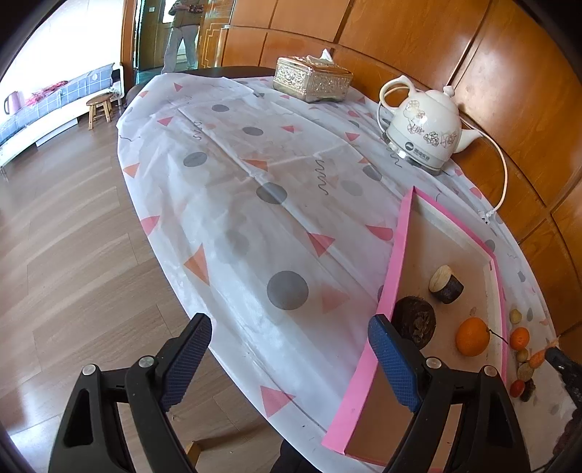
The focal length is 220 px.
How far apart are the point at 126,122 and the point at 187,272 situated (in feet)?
0.984

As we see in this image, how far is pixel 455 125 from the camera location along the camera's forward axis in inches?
11.35

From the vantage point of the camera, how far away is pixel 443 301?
0.181 m

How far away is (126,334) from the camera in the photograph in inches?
20.98

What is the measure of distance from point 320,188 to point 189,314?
0.185 meters

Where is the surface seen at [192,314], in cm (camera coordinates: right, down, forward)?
(-7.9, 5.0, 16.6)

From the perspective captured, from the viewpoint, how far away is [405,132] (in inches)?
13.64

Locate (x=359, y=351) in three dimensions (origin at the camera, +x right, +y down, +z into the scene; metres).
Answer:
(0.052, 0.073, 0.150)

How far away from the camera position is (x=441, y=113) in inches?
11.17

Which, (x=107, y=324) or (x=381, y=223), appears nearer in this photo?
(x=381, y=223)

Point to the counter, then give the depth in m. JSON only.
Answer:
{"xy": [255, 218], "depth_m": 0.192}

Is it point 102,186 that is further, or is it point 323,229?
point 102,186

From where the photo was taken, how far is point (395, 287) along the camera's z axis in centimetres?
15.2

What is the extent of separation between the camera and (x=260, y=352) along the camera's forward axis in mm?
149

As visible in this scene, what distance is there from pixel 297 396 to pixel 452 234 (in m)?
0.290

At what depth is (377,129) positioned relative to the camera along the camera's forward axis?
43.0 cm

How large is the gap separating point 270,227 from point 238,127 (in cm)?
19.6

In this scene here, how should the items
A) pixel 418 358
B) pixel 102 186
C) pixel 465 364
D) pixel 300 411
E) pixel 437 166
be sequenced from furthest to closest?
1. pixel 102 186
2. pixel 437 166
3. pixel 465 364
4. pixel 300 411
5. pixel 418 358
